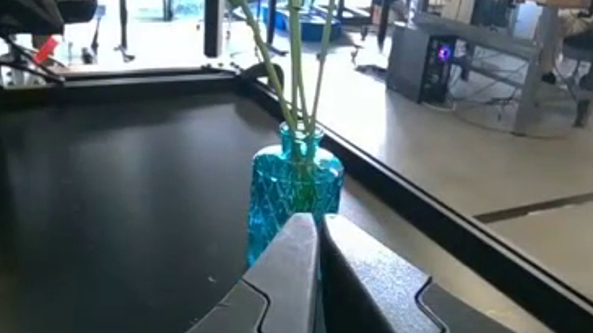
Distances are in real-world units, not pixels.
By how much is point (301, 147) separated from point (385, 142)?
2.662 meters

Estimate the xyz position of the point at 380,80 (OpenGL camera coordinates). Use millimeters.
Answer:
(653, 672, -4130)

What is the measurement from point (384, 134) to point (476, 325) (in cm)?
305.7

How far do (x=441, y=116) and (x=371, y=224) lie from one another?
123.74 inches

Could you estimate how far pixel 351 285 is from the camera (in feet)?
0.263

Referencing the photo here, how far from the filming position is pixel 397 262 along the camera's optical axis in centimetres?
8.3

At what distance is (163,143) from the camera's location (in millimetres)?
586

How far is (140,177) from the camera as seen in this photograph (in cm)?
50.5

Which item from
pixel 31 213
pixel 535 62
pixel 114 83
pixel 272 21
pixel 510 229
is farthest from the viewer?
pixel 272 21

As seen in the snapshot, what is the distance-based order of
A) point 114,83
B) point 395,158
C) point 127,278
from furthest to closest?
point 395,158
point 114,83
point 127,278

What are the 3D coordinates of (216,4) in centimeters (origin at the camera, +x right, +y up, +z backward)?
(-59.6, 121.3, -389.6)

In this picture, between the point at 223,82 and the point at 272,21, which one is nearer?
the point at 223,82

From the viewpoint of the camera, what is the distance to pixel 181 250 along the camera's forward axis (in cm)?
39.9

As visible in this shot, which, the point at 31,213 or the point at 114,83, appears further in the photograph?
the point at 114,83

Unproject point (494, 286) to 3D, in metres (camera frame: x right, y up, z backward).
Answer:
(0.146, -0.089, -0.398)

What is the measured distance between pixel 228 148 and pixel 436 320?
0.537 meters

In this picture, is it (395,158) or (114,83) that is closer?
(114,83)

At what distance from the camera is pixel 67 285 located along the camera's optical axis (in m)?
0.351

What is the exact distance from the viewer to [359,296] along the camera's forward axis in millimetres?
77

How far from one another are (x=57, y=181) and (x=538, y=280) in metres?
0.411

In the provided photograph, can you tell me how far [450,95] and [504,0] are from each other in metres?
0.708

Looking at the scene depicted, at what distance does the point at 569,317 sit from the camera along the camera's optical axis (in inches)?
14.16

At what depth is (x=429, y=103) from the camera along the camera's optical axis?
369.4 cm
